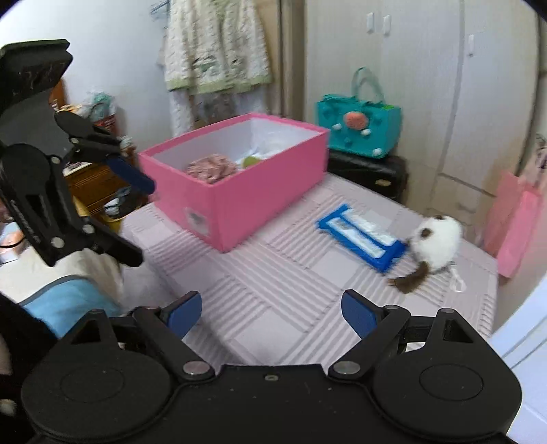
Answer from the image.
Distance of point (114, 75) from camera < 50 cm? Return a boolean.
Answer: False
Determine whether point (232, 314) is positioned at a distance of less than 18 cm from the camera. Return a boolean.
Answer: False
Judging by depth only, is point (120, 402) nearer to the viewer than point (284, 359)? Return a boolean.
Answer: True
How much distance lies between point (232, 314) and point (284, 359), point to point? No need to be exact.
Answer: 8 cm.
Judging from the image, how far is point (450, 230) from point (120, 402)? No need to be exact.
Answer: 38 cm.
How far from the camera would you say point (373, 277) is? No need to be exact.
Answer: 32 cm.
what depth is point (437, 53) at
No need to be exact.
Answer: 63 cm.
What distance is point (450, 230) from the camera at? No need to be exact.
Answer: 29 cm.
